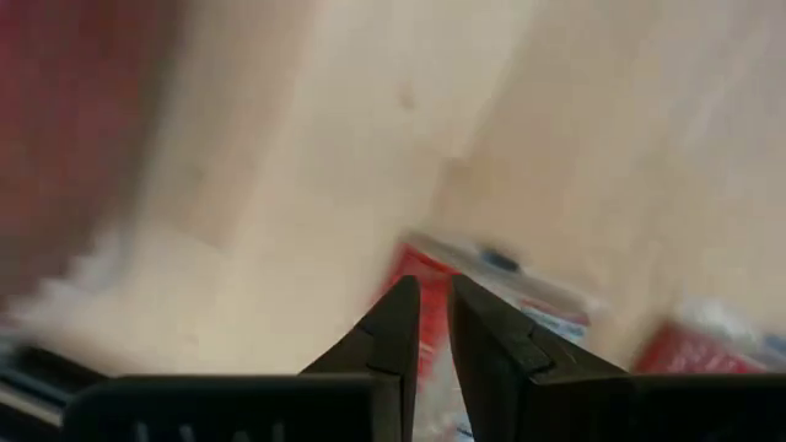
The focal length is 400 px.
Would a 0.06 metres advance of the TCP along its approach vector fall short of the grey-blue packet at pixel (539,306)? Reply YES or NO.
YES
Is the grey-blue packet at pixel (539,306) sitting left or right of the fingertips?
right
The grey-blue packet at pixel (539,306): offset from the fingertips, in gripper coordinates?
0.065 metres to the right, 0.056 metres down, 0.085 metres forward
